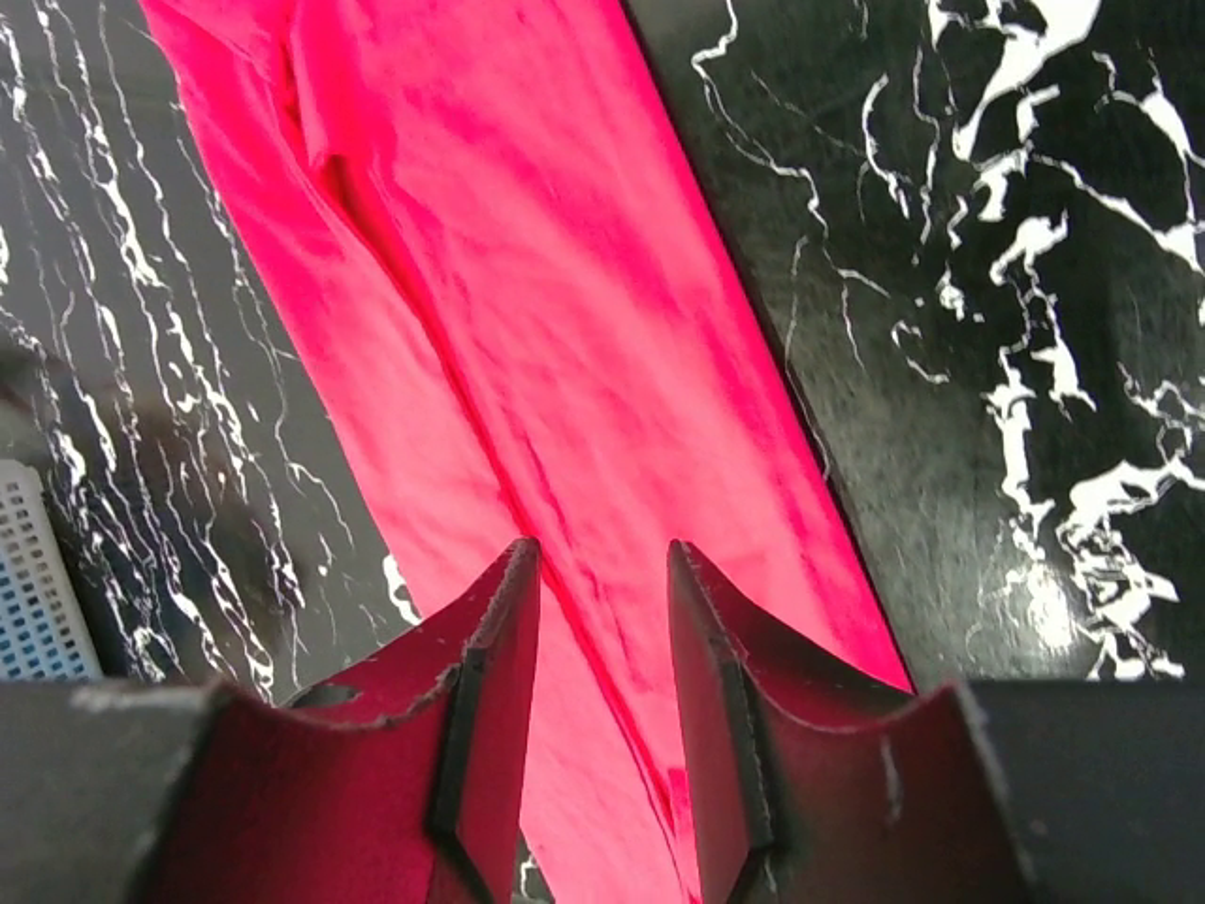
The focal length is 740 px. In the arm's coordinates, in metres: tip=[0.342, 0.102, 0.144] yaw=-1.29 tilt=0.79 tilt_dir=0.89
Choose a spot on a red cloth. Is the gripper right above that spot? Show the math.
Red cloth: pixel (458, 187)
Spot straight below the gripper: (791, 434)
Offset right in the picture ≈ -0.136 m
Offset up in the picture ≈ 0.089 m
Picture right, in the arm's axes = (cos(yaw), sin(yaw)) = (cos(-1.29), sin(-1.29)) = (0.277, -0.961)
Picture up, in the arm's axes = (-sin(yaw), cos(yaw)) = (0.961, 0.277)
Move = offset right · picture right + offset up · picture up = -0.136 · (0.277, -0.961) + 0.089 · (0.961, 0.277) = (0.048, 0.155) m
Goal = tip + move = (0.342, 0.102) + (0.048, 0.155) = (0.390, 0.257) m
Distance to move = √(0.048² + 0.155²) = 0.162 m
Lined up (within 0.02 m)? 0.162 ≥ 0.02, so no
